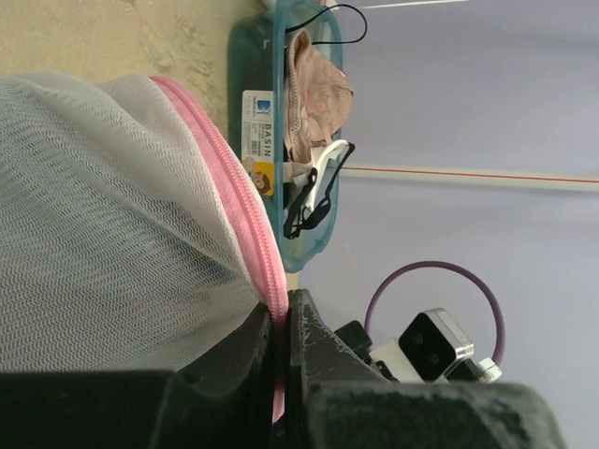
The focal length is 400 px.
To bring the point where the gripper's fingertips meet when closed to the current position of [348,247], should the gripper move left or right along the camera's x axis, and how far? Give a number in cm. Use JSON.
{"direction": "right", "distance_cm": 10.5}

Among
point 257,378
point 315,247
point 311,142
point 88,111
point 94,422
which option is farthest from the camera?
point 315,247

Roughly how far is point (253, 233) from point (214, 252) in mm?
24

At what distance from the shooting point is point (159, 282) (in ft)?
0.491

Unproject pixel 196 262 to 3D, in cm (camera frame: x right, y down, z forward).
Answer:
(-3.8, 1.4, 14.7)

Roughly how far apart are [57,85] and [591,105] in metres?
0.841

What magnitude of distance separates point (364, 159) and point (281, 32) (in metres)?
0.431

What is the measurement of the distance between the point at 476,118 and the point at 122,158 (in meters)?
0.766

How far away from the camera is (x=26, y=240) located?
151 mm

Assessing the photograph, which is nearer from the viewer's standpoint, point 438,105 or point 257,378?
point 257,378

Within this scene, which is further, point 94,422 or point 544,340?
point 544,340

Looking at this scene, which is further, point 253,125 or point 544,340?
point 544,340

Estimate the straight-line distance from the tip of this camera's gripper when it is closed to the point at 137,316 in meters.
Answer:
0.058

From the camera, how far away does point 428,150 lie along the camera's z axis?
2.602ft

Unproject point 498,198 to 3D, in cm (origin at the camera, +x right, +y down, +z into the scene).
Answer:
(37.2, -4.8, 73.9)

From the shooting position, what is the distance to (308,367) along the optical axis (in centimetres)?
8.0

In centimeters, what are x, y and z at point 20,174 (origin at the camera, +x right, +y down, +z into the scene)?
(-10.4, -1.9, 15.1)

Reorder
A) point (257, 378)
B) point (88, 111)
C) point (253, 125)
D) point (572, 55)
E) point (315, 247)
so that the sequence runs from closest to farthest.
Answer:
1. point (257, 378)
2. point (88, 111)
3. point (253, 125)
4. point (315, 247)
5. point (572, 55)

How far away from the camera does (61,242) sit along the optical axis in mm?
150

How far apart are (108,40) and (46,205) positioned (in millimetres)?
244

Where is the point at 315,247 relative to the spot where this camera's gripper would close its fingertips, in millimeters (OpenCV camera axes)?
(31, 11, 502)

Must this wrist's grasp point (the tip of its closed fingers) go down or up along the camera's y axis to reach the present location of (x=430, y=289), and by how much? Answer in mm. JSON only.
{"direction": "down", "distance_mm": 98}

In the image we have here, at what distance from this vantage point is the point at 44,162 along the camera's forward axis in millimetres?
151

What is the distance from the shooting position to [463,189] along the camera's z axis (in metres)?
0.762

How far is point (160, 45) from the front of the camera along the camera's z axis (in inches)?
15.43

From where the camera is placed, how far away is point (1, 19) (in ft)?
0.853

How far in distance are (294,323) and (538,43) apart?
2.829 feet
